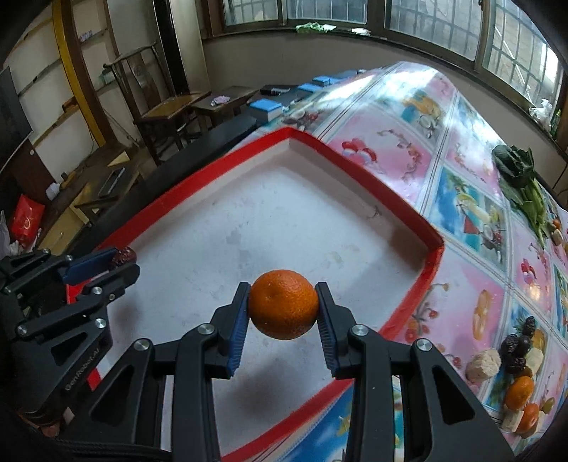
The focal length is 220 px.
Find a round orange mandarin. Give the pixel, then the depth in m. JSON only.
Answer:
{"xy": [283, 304], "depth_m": 0.092}

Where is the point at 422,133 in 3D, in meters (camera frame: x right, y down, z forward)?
(0.212, -0.151, 0.252)

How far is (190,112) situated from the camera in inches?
44.57

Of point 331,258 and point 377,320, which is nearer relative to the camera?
point 377,320

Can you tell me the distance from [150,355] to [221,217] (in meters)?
0.152

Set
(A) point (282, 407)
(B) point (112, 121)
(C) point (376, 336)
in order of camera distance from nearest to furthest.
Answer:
1. (C) point (376, 336)
2. (A) point (282, 407)
3. (B) point (112, 121)

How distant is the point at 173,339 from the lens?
0.456 ft

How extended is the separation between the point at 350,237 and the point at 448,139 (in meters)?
0.280

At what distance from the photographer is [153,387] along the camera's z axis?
5.0cm

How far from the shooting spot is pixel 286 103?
13.05 inches

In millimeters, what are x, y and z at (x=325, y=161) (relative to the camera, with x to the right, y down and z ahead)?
(46, -76, 215)

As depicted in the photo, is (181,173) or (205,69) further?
(205,69)

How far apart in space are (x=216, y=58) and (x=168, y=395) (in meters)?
1.991

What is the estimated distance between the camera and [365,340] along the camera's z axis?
0.068m

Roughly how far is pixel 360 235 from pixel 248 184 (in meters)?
0.120

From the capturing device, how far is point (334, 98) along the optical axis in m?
0.272

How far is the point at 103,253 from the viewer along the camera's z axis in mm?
128

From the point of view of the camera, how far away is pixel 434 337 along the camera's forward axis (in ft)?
0.430
